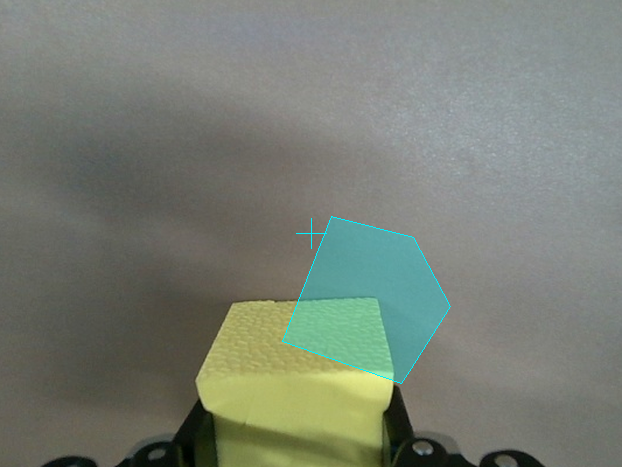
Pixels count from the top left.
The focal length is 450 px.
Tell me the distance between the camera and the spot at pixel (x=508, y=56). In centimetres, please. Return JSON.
{"value_cm": 16.4}
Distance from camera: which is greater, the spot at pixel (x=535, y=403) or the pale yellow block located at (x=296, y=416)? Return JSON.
{"value": "spot at pixel (x=535, y=403)"}
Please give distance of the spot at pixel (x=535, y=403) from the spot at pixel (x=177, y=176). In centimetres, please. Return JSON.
{"value_cm": 18.1}
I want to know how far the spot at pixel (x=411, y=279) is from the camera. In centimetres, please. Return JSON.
{"value_cm": 18.4}
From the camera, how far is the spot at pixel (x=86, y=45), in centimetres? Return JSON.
{"value_cm": 17.0}
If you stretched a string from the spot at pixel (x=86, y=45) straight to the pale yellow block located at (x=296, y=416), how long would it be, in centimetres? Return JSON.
{"value_cm": 15.1}
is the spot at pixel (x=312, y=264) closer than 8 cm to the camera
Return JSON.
{"value": false}
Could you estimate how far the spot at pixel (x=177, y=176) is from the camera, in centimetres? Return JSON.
{"value_cm": 17.9}
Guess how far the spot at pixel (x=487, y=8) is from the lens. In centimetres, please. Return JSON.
{"value_cm": 16.1}
